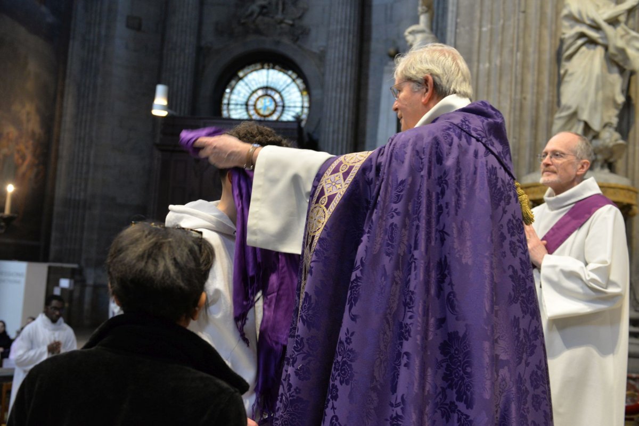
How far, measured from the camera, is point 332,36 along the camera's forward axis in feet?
52.9

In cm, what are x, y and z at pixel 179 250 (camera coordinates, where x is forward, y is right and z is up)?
(147, -30, -8)

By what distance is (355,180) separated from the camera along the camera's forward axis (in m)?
1.99

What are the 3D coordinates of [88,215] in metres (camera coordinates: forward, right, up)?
(16.39, -5.46, -0.05)

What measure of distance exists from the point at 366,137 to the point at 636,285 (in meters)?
11.1

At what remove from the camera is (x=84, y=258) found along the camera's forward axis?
53.2 ft

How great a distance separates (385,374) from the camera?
1803 millimetres

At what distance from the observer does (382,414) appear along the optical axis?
1.78 metres

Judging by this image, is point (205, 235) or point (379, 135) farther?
point (379, 135)

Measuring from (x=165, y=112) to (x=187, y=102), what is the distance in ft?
23.7

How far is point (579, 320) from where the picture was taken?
3197 mm

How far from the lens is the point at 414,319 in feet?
5.86

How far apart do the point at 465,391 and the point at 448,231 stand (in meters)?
0.42

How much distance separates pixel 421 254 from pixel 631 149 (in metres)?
4.35

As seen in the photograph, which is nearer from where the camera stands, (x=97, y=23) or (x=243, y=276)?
(x=243, y=276)

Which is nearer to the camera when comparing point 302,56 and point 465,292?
point 465,292

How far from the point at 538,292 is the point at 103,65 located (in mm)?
15334

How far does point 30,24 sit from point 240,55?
16.4 ft

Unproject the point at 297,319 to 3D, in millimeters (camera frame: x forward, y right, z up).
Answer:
(1991, -64, -308)

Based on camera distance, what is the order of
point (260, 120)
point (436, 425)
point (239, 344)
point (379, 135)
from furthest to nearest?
point (260, 120), point (379, 135), point (239, 344), point (436, 425)

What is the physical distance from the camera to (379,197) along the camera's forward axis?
1.92 metres

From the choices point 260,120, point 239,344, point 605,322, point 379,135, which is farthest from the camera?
point 260,120

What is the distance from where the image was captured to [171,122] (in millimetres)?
15367
